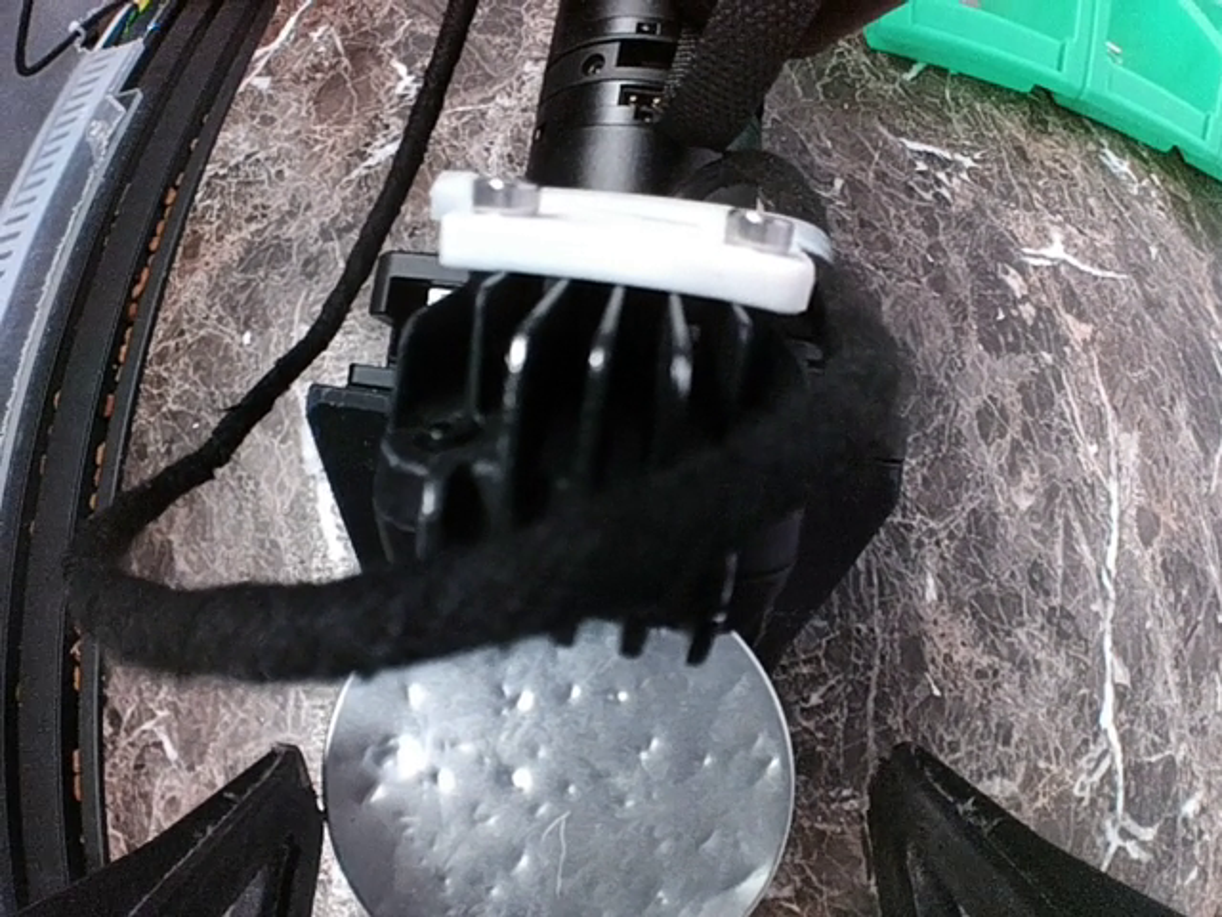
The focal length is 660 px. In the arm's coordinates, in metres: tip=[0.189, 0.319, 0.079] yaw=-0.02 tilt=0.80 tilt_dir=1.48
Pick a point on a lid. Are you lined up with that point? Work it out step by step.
Lid: pixel (554, 786)
Going straight down, the gripper lands at: (592, 785)
Offset right in the picture ≈ -0.006 m
Offset up in the picture ≈ 0.000 m
Picture right, in the arm's axes = (cos(yaw), sin(yaw)) = (cos(-0.02), sin(-0.02)) = (1.000, -0.020)
Picture up, in the arm's axes = (-sin(yaw), cos(yaw)) = (0.020, 1.000)
Move = offset right × picture right + offset up × picture up = -0.006 × (1.000, -0.020) + 0.000 × (0.020, 1.000) = (-0.006, 0.000) m
Target = tip + move = (0.189, 0.319) + (-0.006, 0.000) = (0.183, 0.319) m
Length of the move = √((-0.006)² + 0.000²) = 0.006 m
Lined up (within 0.02 m)? 0.006 < 0.02, so yes
